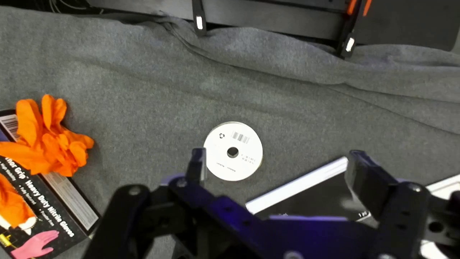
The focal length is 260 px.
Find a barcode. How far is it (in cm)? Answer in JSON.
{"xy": [237, 136], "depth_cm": 44.4}
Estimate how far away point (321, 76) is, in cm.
42.7
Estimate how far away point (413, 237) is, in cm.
7.9
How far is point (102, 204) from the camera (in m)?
0.49
